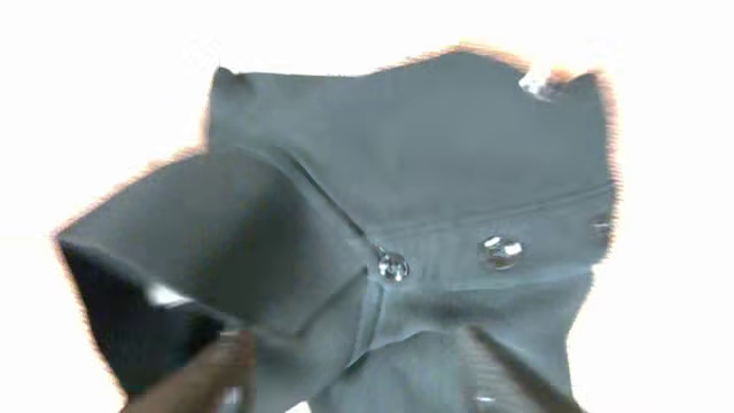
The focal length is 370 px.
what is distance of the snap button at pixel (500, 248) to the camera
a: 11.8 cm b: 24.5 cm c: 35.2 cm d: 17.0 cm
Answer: d
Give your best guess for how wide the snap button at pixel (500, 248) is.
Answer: 1.8 cm
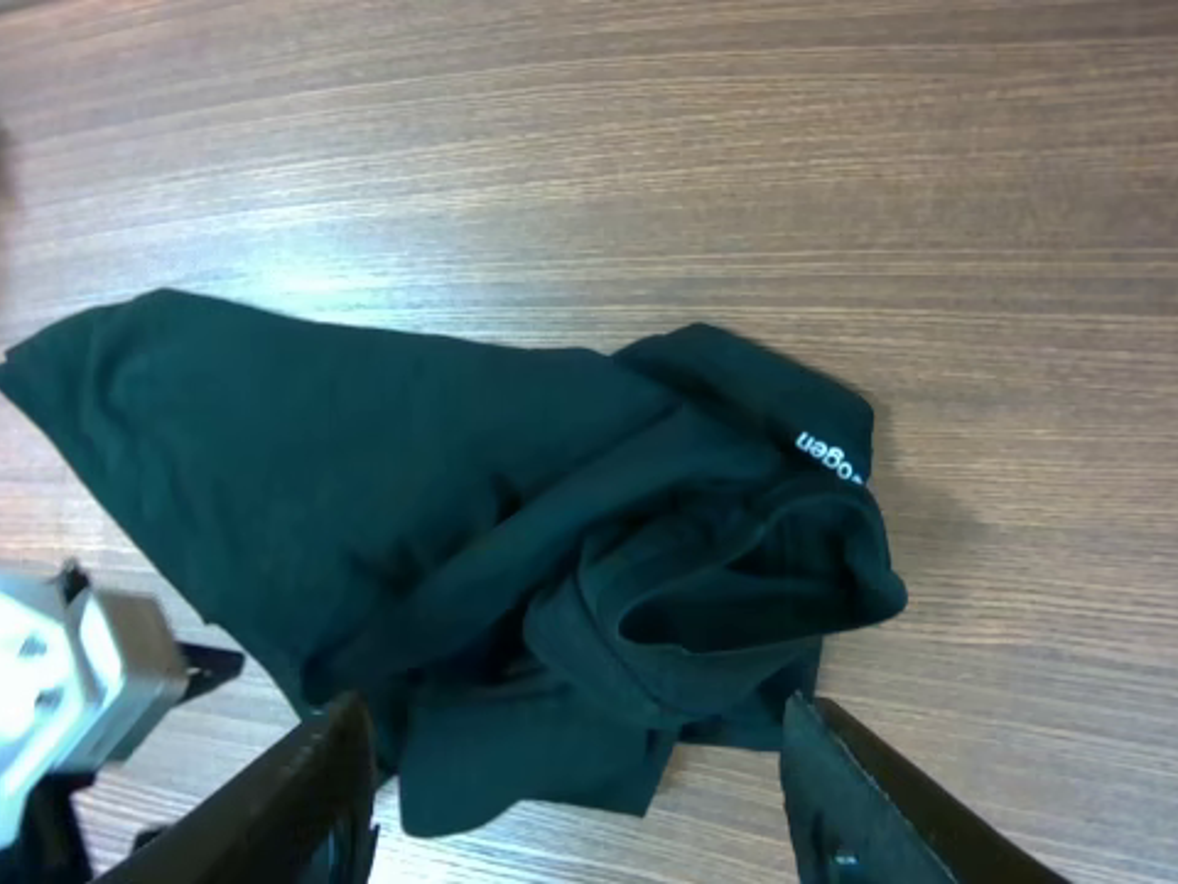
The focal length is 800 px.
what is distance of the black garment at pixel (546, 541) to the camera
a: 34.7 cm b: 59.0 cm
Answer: a
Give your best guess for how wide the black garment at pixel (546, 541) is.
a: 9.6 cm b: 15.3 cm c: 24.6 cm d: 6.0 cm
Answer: c
